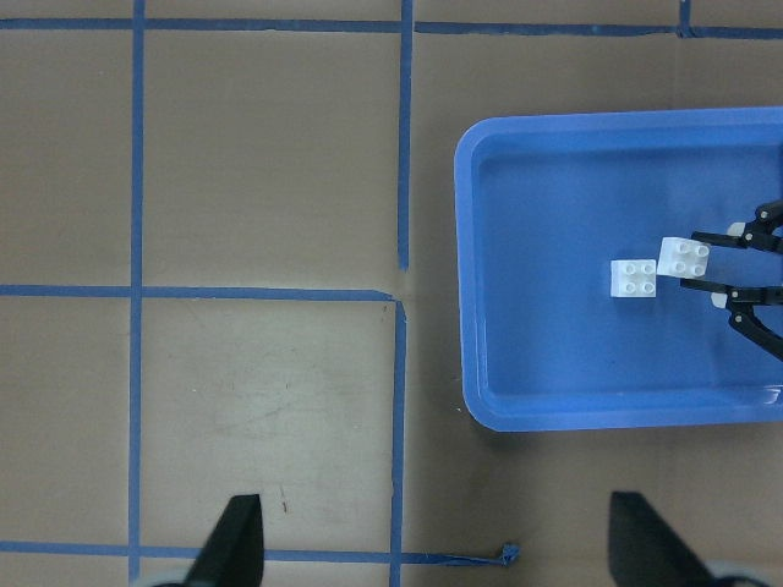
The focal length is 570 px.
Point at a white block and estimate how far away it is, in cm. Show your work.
Location: (631, 274)
Edges: (612, 278), (655, 278)
Apparent size = 655 - 612 = 43 px
Real size ≈ 3.6 cm
Depth = focal length · real size / apparent size = 570 · 3.6 / 43 = 47.7 cm
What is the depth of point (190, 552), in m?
0.52
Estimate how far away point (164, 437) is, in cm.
51.6
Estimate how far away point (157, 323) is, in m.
0.51
